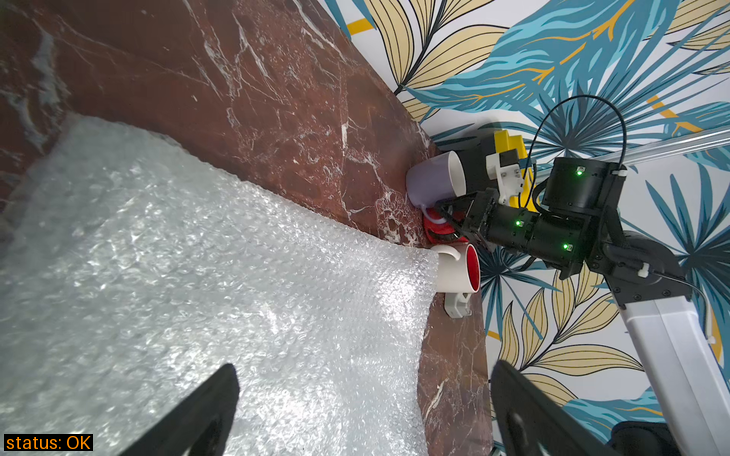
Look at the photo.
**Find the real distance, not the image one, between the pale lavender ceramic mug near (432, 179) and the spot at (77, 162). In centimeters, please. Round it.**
roughly 42 centimetres

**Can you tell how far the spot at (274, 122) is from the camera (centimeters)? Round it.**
roughly 27 centimetres

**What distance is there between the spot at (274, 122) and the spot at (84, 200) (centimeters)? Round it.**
roughly 17 centimetres

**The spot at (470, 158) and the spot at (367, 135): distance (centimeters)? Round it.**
roughly 31 centimetres

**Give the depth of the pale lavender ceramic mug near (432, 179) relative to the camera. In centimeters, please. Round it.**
roughly 45 centimetres

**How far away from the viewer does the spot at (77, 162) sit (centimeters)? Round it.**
roughly 13 centimetres

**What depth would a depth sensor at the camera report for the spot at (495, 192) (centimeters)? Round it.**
roughly 37 centimetres

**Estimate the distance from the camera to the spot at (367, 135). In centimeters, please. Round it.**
roughly 40 centimetres

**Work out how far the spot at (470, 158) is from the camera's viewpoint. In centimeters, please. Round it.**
roughly 60 centimetres

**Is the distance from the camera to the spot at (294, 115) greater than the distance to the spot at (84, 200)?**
yep

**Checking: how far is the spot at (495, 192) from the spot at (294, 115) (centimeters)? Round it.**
roughly 29 centimetres

